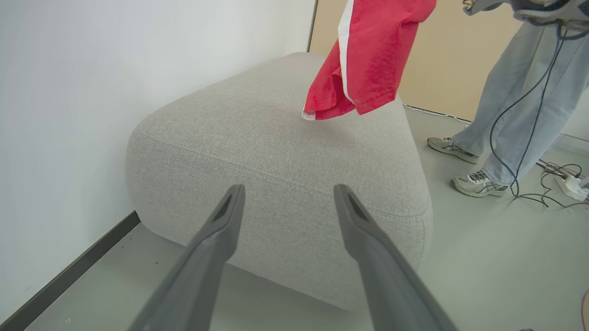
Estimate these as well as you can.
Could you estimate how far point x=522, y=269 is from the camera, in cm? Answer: 66.1
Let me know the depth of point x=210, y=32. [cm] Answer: 64.4
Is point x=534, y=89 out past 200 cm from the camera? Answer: no
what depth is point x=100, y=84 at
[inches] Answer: 16.0
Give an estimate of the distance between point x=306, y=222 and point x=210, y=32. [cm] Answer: 61.4
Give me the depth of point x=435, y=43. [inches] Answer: 57.5
